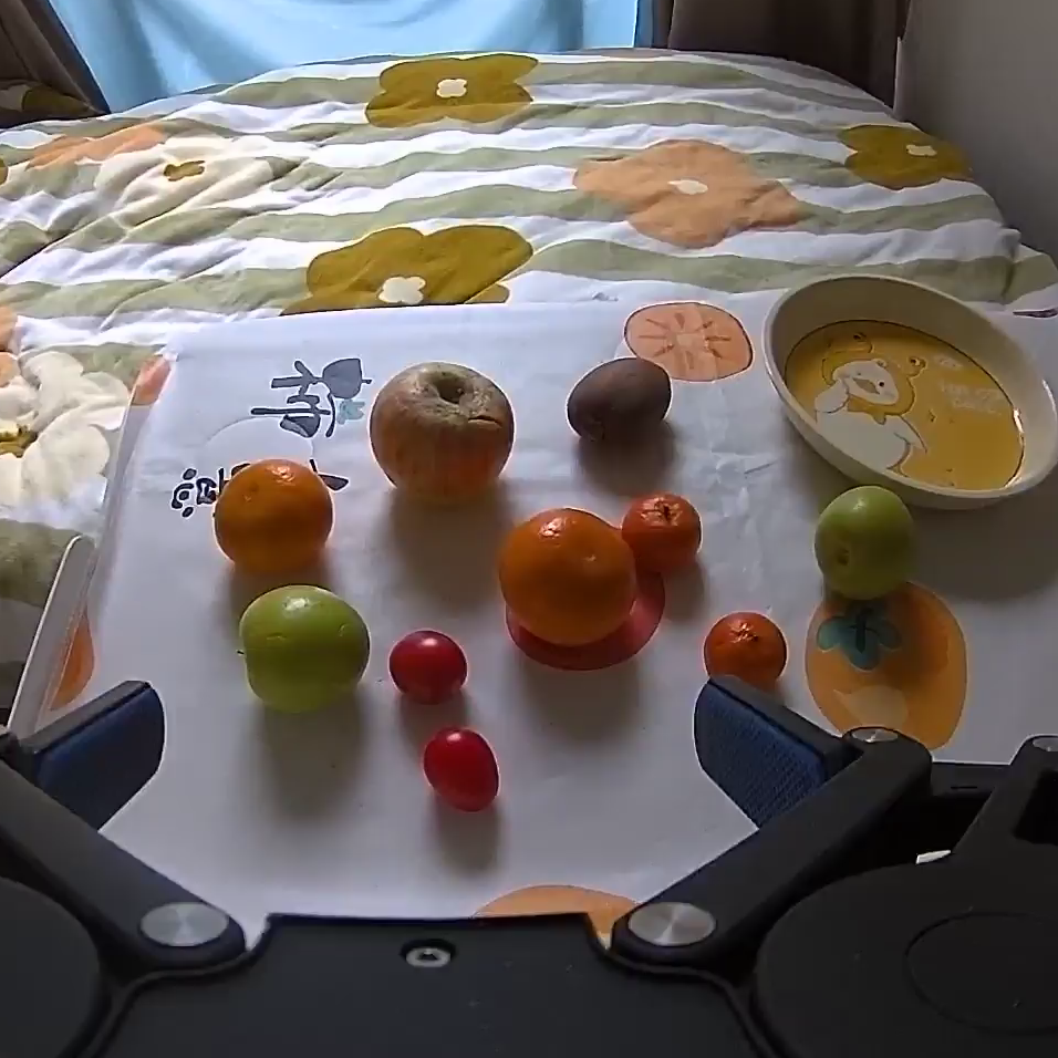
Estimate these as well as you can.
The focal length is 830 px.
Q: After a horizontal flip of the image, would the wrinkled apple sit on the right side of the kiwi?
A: yes
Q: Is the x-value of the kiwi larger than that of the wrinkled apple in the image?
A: yes
